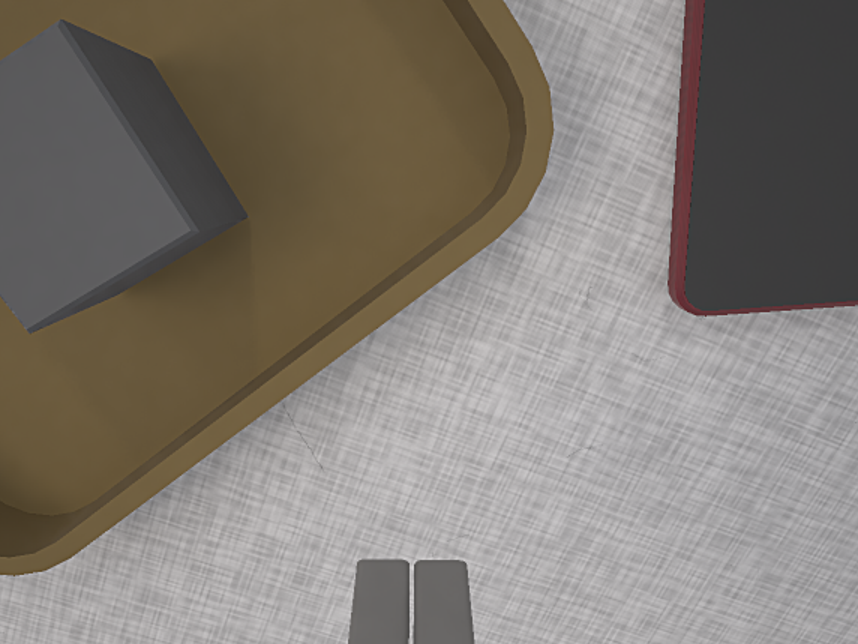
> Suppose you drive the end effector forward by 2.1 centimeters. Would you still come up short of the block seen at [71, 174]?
Yep.
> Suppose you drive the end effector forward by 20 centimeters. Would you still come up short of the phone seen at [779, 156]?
Nope.
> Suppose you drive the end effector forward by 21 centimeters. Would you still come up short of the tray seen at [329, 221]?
Nope.
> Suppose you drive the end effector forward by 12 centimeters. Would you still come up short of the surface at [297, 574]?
Nope.
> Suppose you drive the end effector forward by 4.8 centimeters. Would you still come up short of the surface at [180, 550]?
Yep.
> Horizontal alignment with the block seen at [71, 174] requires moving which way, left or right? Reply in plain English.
Relative to the end effector, the block seen at [71, 174] falls on the left.
